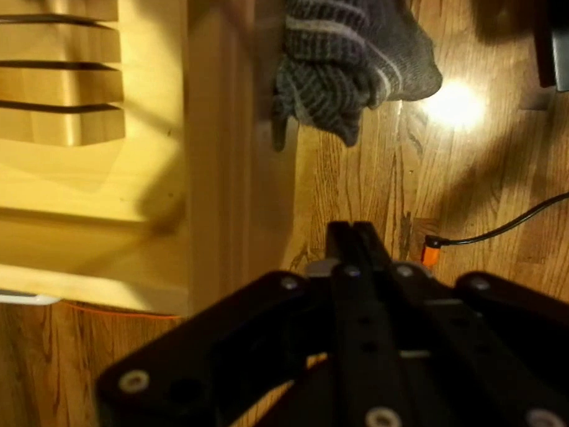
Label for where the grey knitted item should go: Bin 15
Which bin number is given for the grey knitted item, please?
Bin 15
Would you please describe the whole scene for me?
A black gripper reaches in from the bottom of the view, above a floor with visible wood grain. On the left is a pale yellowish tray or drawer with a slotted piece inside, and a bunched-up grey knitted item with lighter stripes lies near the top. A black cable with an orange tip runs in from the right, and a bright light reflects off the floor.
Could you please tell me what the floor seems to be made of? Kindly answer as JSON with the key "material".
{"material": "wood"}
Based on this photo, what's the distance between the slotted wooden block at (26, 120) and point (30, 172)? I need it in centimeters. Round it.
7 cm
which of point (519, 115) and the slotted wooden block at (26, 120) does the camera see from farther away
Point (519, 115)
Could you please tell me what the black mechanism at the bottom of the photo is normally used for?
Gripping and picking up objects
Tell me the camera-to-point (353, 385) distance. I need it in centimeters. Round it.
8 cm
